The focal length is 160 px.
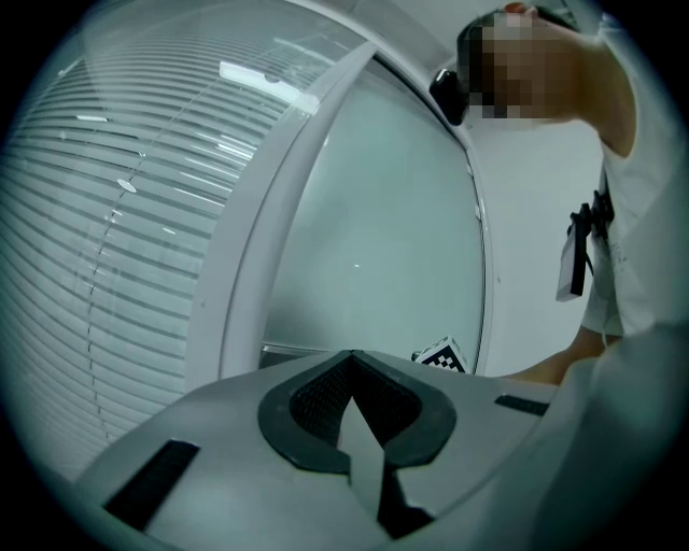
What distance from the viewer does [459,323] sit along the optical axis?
518 mm

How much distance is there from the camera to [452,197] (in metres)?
0.567

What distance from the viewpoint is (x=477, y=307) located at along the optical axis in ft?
2.046

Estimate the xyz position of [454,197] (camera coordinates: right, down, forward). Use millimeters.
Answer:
(464, -330, 582)

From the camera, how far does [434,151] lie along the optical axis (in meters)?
0.545

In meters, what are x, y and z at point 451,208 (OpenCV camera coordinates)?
(0.414, -0.260, 0.548)

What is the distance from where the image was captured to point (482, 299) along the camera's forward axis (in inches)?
25.16

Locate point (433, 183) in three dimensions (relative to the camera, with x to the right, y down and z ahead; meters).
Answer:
(0.308, -0.322, 0.491)

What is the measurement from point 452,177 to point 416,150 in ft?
0.935

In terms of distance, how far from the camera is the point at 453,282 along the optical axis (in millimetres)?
503

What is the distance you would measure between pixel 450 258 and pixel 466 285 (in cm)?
17.4

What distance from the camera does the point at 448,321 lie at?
0.473 metres

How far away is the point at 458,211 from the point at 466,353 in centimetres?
60.2

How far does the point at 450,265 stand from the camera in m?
0.497

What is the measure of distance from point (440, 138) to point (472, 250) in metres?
0.602

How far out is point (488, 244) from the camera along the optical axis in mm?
686
